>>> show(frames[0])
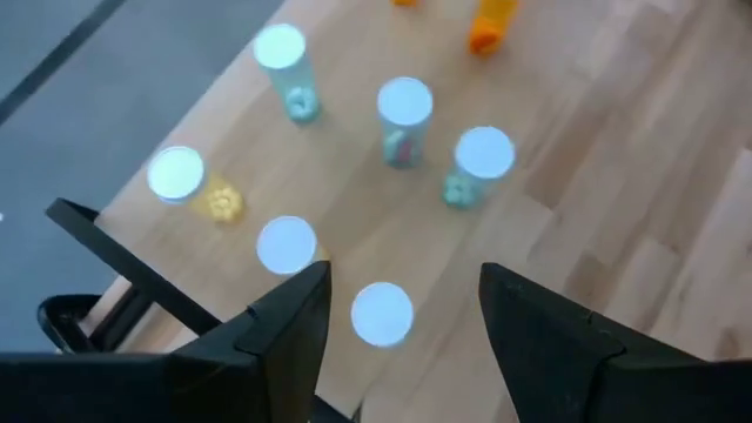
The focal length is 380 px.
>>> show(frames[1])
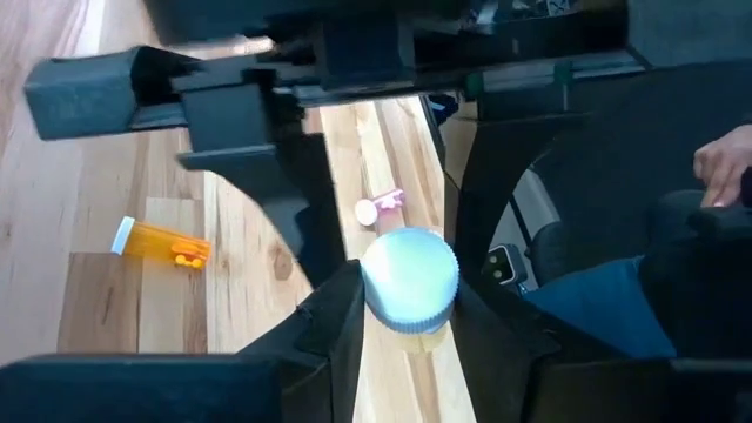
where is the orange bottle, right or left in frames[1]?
Left.
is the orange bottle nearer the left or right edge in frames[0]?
Right.
